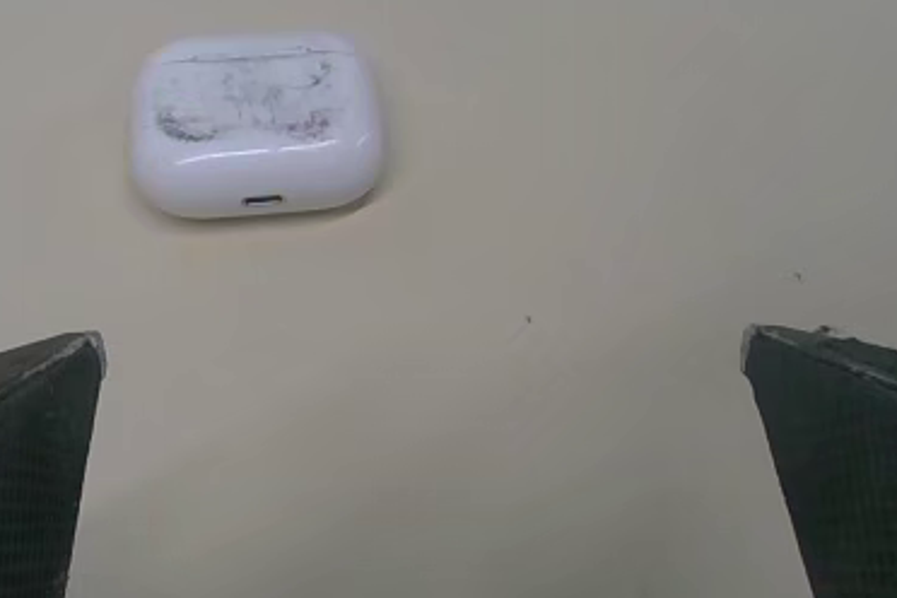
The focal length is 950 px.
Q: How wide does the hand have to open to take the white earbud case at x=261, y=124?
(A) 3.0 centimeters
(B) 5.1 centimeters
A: B
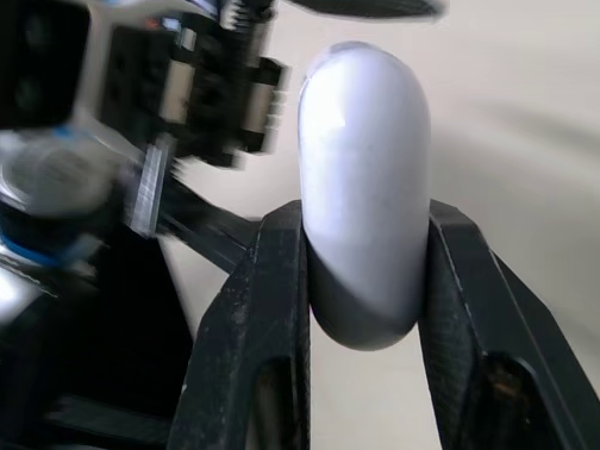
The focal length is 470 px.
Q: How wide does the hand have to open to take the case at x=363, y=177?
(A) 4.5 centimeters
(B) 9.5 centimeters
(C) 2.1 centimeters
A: C
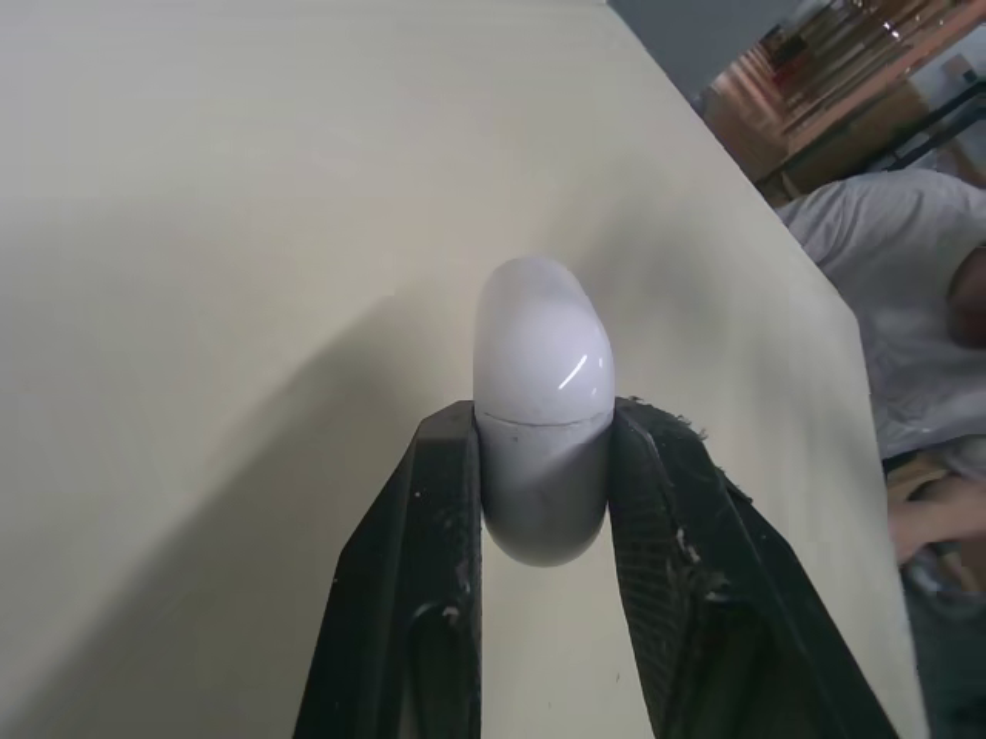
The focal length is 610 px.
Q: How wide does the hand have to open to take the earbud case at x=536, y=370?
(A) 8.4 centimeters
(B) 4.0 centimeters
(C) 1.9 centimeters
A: C
